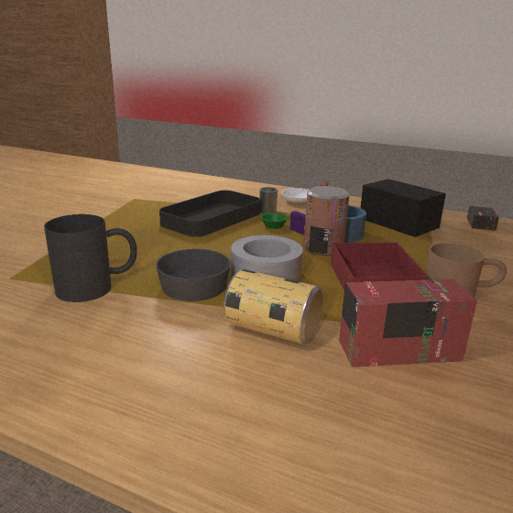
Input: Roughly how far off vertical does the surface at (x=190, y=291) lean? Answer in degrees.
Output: 12 deg
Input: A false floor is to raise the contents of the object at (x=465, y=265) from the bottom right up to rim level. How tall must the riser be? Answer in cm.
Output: 6.2 centimetres
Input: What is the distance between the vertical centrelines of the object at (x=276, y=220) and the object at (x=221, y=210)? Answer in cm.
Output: 13.6 centimetres
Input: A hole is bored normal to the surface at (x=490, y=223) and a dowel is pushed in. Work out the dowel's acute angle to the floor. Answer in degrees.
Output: 0 deg
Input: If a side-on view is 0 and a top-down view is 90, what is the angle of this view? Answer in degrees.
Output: 23 deg
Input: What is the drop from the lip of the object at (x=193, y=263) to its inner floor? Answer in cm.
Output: 3.1 centimetres
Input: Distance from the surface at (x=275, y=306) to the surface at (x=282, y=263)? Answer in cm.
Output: 15.1 centimetres
